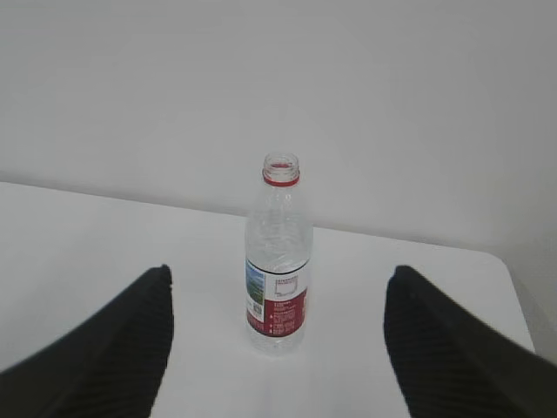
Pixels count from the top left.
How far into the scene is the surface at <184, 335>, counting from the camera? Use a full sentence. By my estimate, the surface at <184, 335> is 0.476 m from the camera.
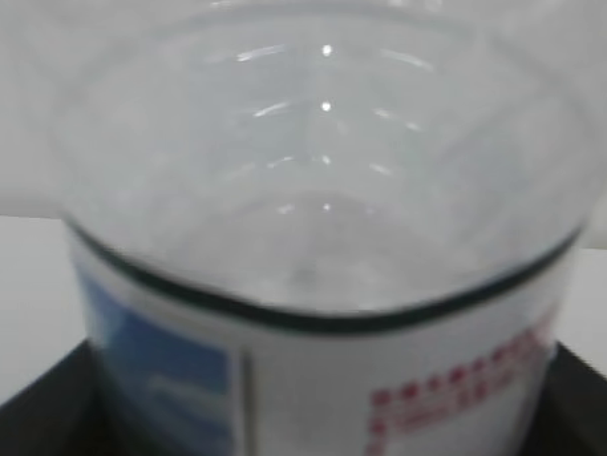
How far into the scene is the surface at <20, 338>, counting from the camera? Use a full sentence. By my estimate, the surface at <20, 338> is 0.344 m from the camera.
